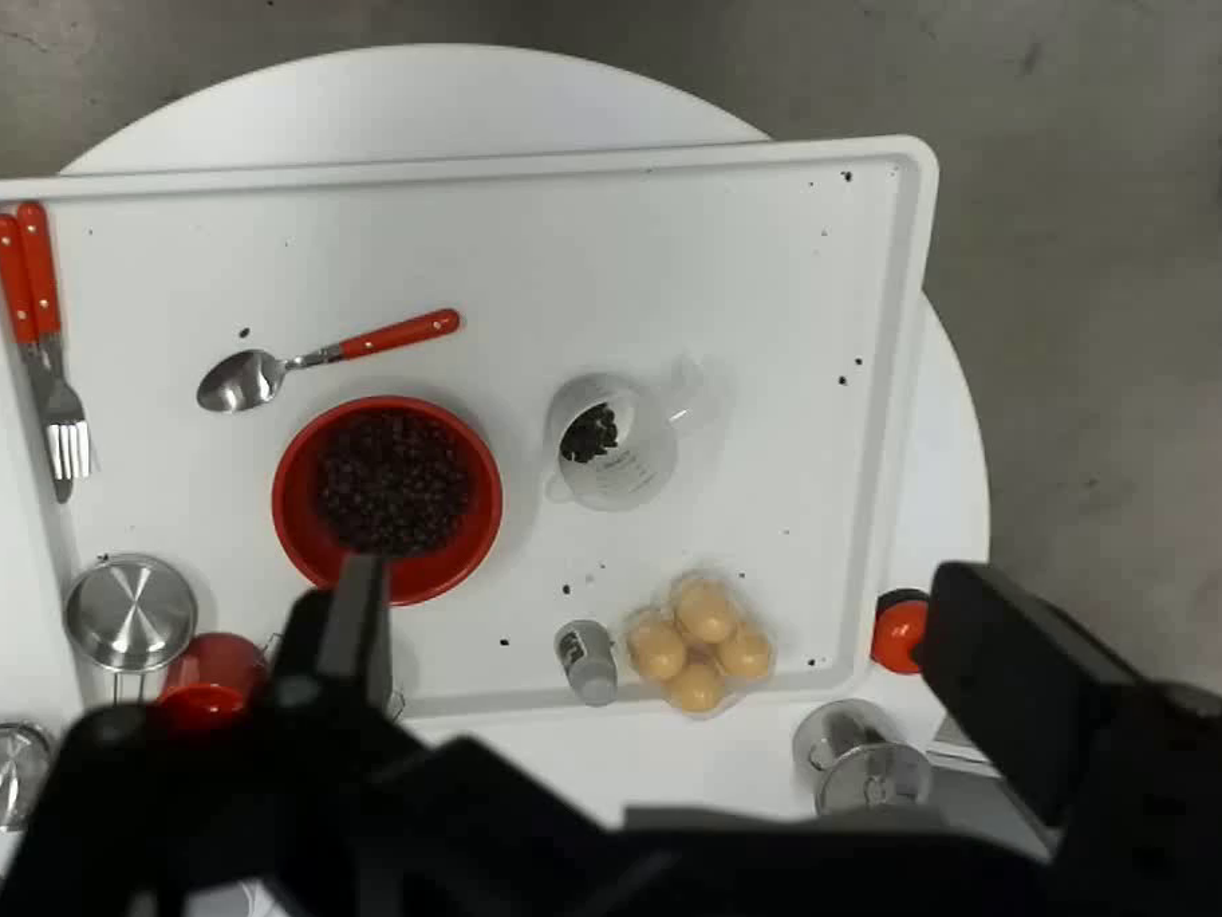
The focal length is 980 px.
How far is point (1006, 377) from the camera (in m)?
1.611
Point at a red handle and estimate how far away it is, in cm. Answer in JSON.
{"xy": [434, 323], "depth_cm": 70.1}
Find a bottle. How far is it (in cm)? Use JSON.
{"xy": [583, 638], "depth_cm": 80.7}
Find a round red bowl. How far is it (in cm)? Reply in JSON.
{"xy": [422, 574], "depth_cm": 76.0}
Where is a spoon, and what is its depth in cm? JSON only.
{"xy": [244, 380], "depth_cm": 71.5}
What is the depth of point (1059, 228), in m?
1.512
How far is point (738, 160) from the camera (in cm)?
65.7
